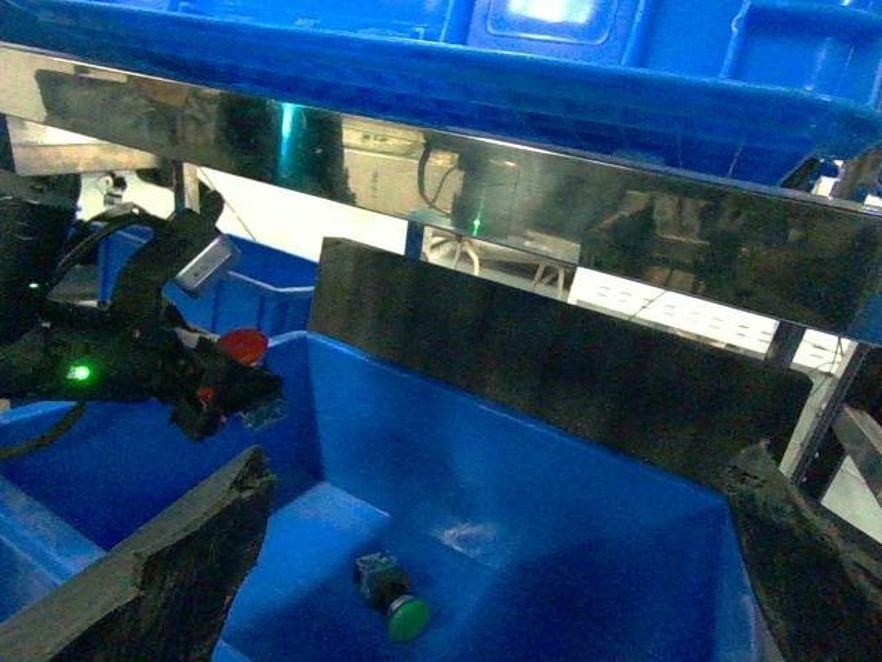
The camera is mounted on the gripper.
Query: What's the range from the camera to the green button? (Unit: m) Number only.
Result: 0.447
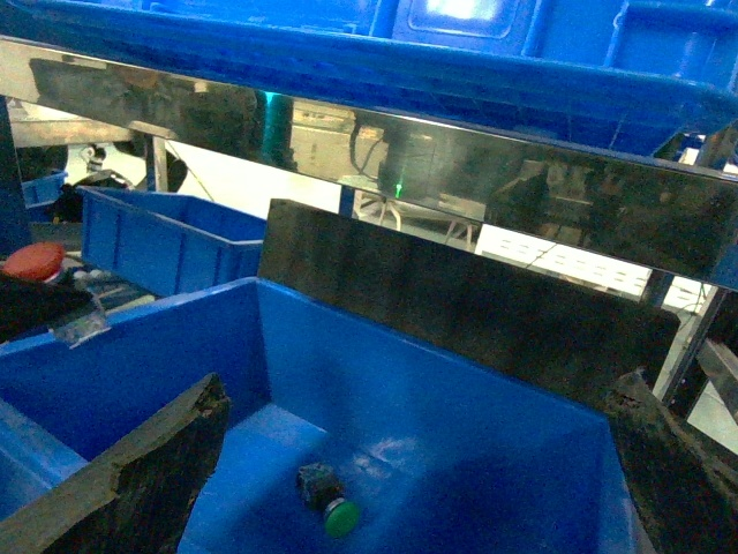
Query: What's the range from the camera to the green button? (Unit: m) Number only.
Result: 0.447
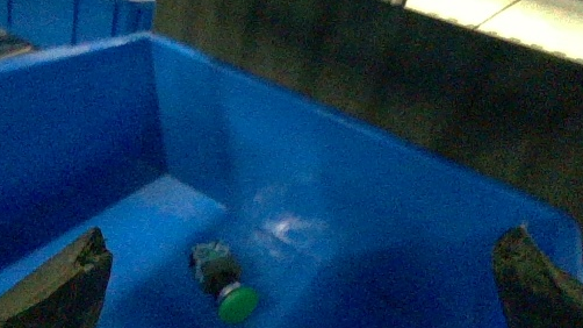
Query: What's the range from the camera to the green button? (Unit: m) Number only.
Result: 0.407
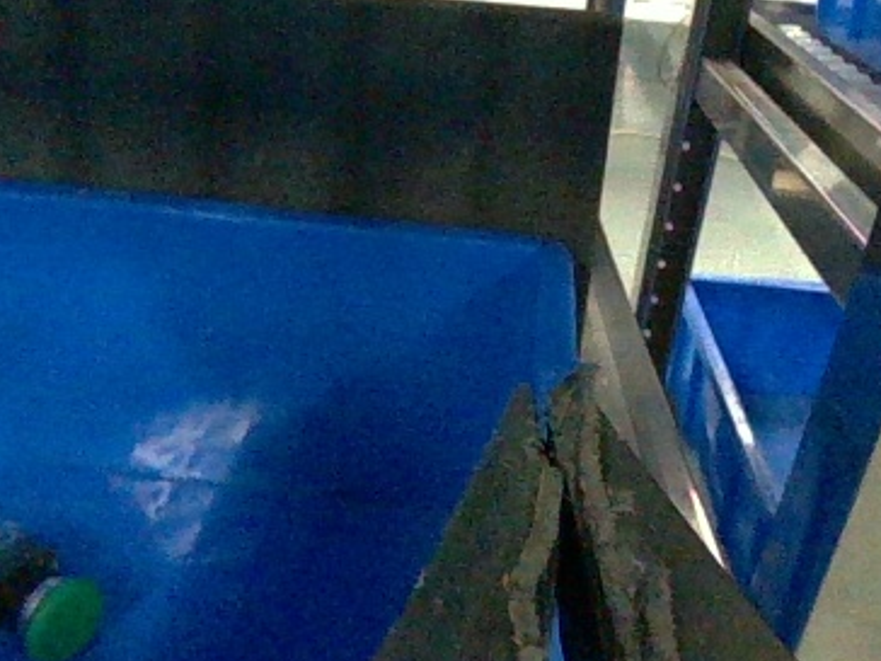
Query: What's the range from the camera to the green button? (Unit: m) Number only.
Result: 0.422
